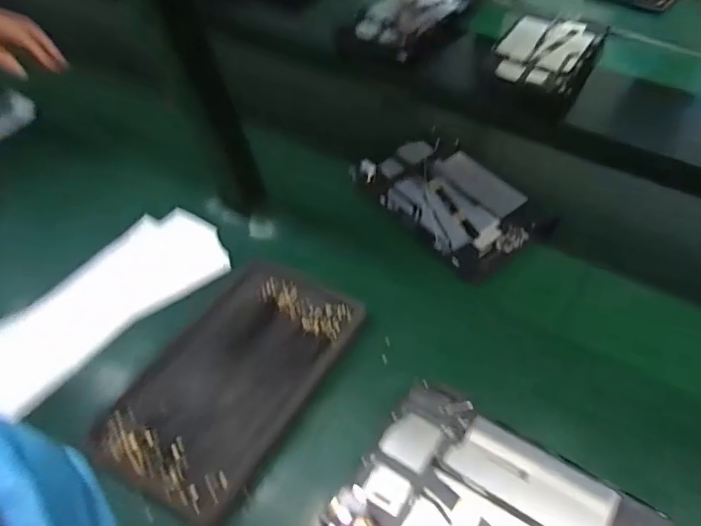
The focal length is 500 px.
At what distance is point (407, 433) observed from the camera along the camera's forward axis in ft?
1.373

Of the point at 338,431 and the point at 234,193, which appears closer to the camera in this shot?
the point at 338,431

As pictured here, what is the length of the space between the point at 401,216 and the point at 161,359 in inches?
11.92

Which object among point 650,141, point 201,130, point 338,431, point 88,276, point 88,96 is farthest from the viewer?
point 650,141

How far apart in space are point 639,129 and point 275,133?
1.082 metres

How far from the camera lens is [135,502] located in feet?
1.338

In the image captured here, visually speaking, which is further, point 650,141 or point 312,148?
point 650,141

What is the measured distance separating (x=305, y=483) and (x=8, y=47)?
24.05 inches

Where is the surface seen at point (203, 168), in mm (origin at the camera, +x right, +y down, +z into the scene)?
(-151, -98, 577)

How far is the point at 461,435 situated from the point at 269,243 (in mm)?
339

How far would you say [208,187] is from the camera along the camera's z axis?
584 millimetres

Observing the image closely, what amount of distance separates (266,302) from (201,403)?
0.122 metres

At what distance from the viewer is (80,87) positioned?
70.4 cm

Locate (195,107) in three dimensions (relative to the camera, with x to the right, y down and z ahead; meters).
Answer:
(-0.146, -0.149, 0.536)

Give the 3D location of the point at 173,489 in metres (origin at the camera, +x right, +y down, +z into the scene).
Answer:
(-0.142, 0.188, 0.425)

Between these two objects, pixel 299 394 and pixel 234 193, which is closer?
pixel 299 394

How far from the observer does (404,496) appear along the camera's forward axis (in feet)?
1.270

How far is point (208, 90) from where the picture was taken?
534 millimetres

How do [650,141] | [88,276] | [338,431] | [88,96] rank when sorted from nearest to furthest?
[338,431] < [88,276] < [88,96] < [650,141]

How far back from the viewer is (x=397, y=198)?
0.635 meters

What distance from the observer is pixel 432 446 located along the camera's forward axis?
16.07 inches

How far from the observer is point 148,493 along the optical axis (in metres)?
0.420

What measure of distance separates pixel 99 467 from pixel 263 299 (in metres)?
0.210
